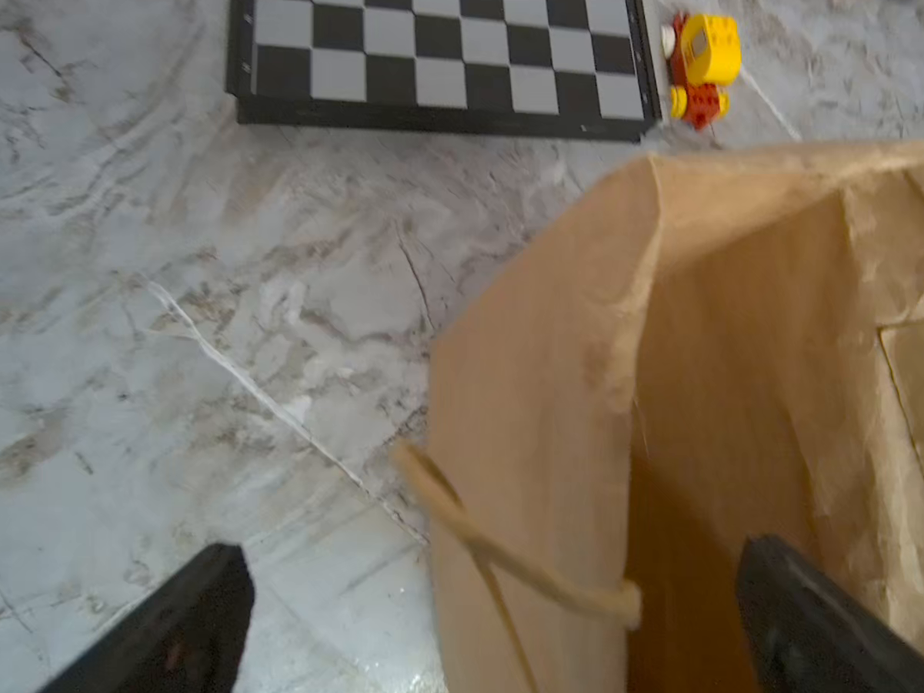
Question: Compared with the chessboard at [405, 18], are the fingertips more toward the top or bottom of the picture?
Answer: bottom

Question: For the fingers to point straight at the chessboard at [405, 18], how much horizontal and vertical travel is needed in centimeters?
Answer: left by 7.4 cm / up by 7.0 cm

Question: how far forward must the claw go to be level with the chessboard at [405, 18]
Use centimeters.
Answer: ~39.6 cm

